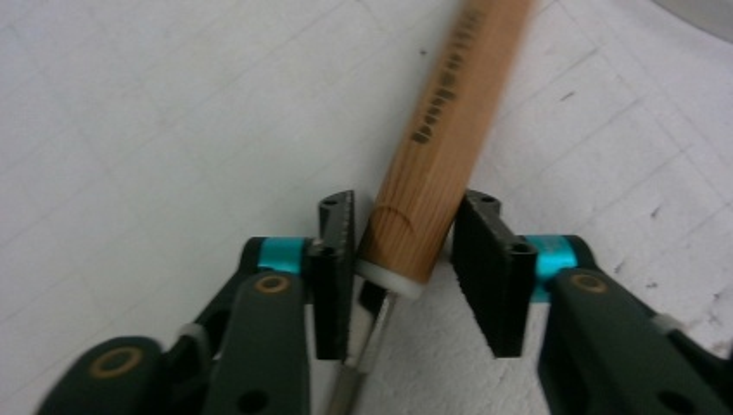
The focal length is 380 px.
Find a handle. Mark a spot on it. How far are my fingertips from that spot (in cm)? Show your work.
Where the fingertips would meet: at (395, 229), depth ≈ 11.2 cm
Handle: at (441, 130), depth ≈ 8.3 cm
Ahead = object depth - fingertip depth = 8.3 - 11.2 = -2.9 cm
Right of the fingertips ≈ 0.8 cm
Down from the fingertips ≈ -2.3 cm
Straight-line distance = √(ahead² + right² + down²) = √((-2.9)² + 0.8² + (-2.3)²) = 3.8 cm
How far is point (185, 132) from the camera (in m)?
0.113
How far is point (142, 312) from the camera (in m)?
0.110
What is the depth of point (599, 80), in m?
0.108
